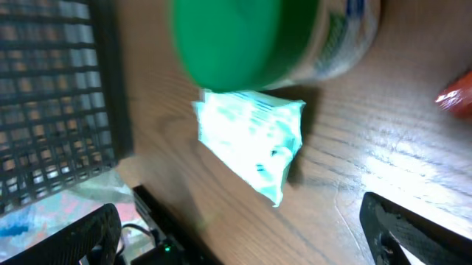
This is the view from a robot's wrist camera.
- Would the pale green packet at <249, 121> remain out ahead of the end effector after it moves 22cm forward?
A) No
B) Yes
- A)
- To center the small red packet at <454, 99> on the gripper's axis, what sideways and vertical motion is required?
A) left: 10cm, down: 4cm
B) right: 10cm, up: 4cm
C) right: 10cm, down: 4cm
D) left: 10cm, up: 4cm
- B)
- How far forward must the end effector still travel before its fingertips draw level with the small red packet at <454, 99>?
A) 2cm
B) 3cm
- B)
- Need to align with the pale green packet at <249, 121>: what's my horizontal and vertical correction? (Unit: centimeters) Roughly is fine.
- Right: 1cm, up: 1cm.
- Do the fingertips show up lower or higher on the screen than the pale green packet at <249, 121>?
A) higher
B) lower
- B)
